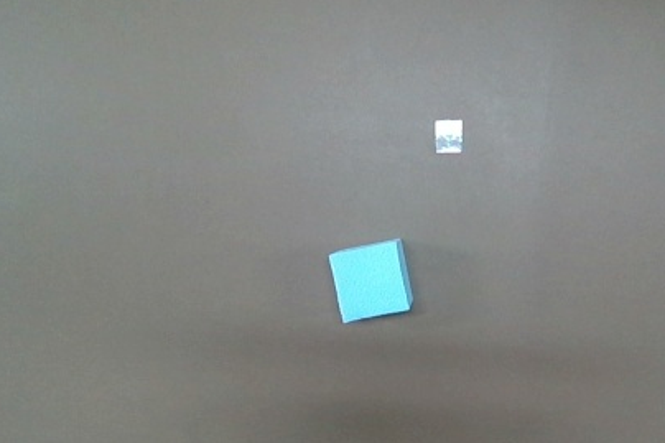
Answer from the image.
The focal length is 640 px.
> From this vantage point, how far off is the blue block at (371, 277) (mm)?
543 millimeters
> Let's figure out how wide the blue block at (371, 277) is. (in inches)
2.4 inches
